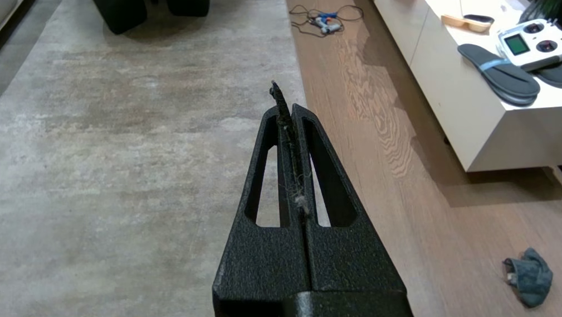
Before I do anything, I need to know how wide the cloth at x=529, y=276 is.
12.4 cm
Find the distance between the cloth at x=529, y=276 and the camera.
102.8 cm
